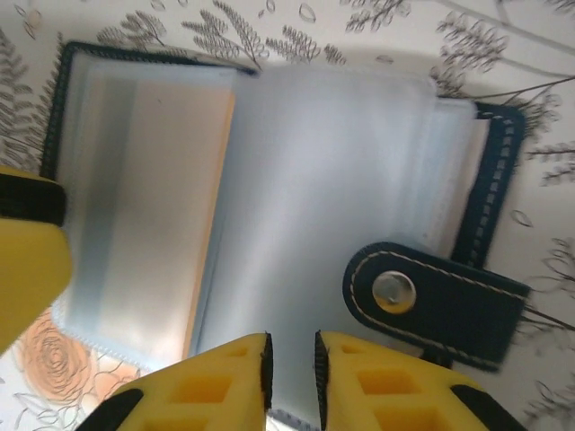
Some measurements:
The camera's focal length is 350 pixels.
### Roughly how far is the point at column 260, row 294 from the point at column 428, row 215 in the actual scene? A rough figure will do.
~56 millimeters

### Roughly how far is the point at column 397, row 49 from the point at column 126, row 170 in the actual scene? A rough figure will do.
~95 millimeters

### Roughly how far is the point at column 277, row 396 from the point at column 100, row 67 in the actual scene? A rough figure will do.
~134 millimeters

